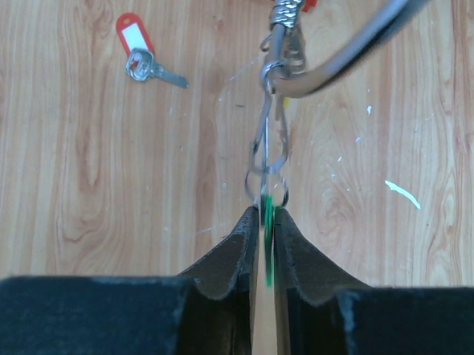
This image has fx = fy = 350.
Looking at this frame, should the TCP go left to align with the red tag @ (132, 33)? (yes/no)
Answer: yes
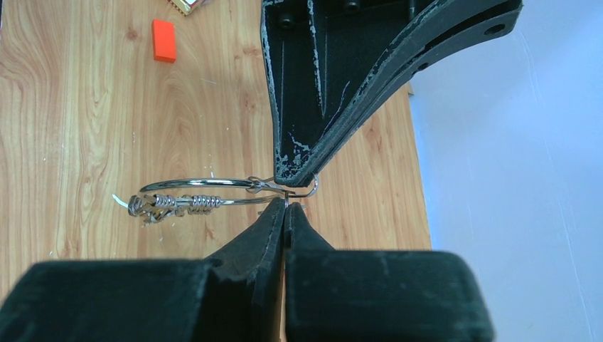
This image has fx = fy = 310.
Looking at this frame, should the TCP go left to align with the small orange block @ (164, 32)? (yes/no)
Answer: yes
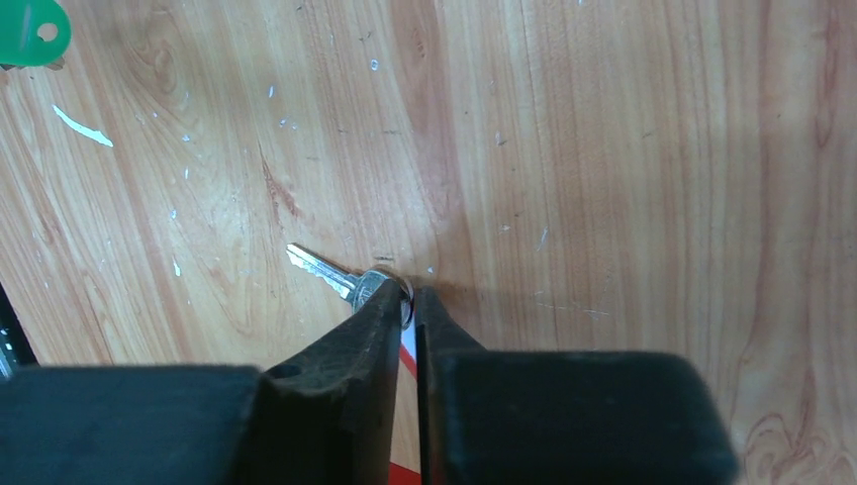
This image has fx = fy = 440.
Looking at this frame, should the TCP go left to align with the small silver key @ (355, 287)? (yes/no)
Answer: yes
